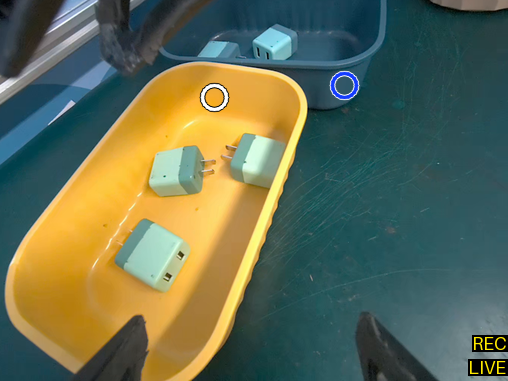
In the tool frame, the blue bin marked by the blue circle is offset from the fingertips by 9.0 centimeters to the right, 4.5 centimeters up and 18.9 centimeters forward.
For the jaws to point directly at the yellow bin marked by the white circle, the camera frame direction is up.
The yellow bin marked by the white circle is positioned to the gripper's left.
